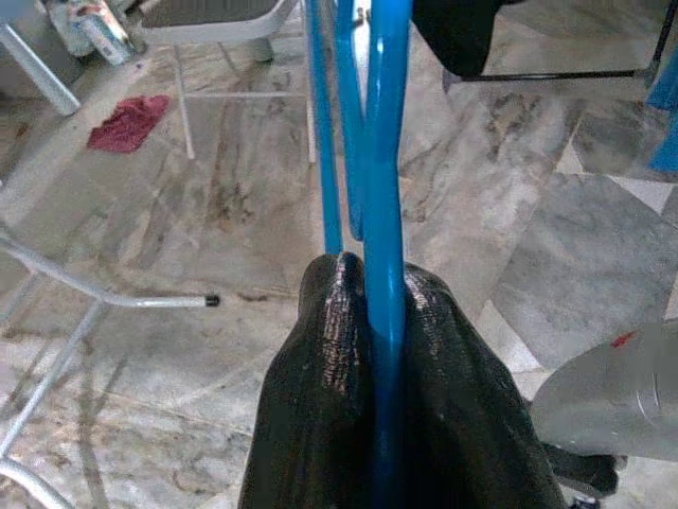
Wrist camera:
**Question:** Depth check: which is nearer the camera, point <528, 108> or point <658, 405>?
**Answer:** Point <658, 405>.

**Question:** Depth check: which is nearer the camera, point <211, 169> or point <647, 213>?
**Answer:** Point <647, 213>.

**Question:** I'd like to know the distance between point <658, 405> and point <211, 169>. A rough figure will do.
**Answer:** 125 centimetres.

